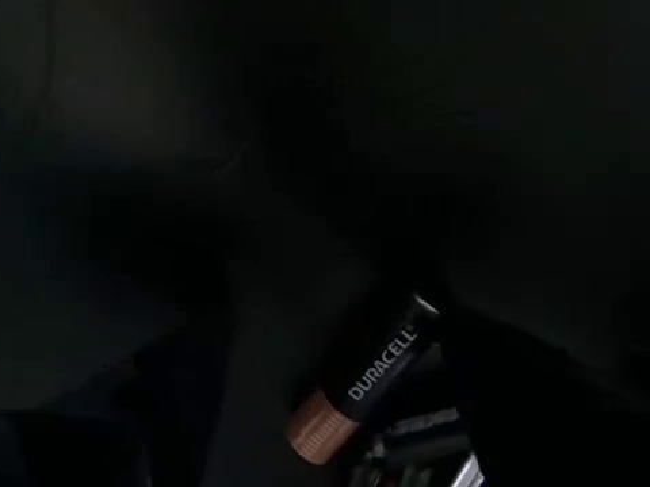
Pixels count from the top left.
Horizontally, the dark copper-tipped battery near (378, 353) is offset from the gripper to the right.
